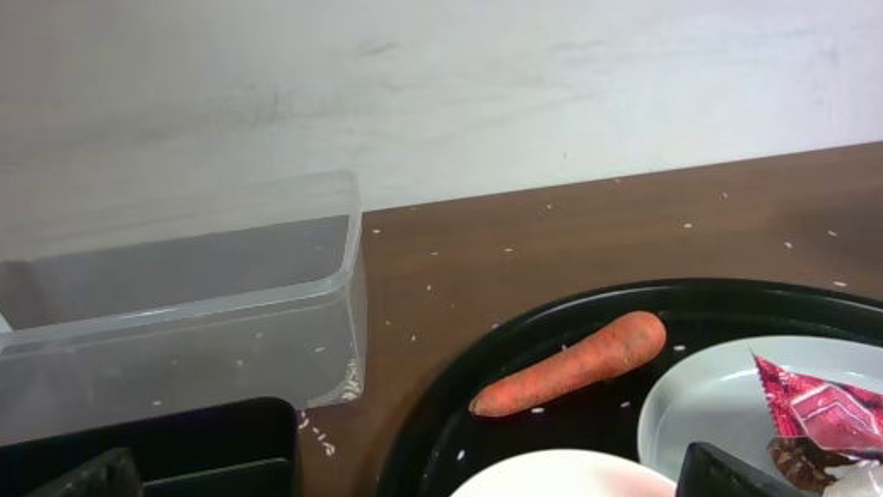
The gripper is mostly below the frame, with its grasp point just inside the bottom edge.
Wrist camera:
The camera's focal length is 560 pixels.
Query: Should the jaws be shifted right to match up with the red snack wrapper located at (859, 422)?
Result: yes
Query: Should the jaws be shifted right to match up with the white plate located at (704, 403)?
Result: yes
Query: Should the jaws be shifted right to match up with the round black tray located at (714, 311)?
Result: yes
